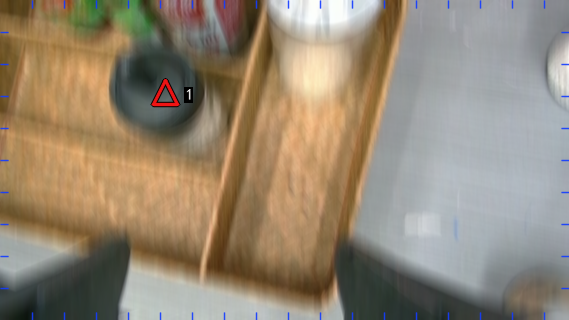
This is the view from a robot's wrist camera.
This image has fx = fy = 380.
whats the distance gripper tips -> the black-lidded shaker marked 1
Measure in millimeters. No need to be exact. 137 mm, roughly.
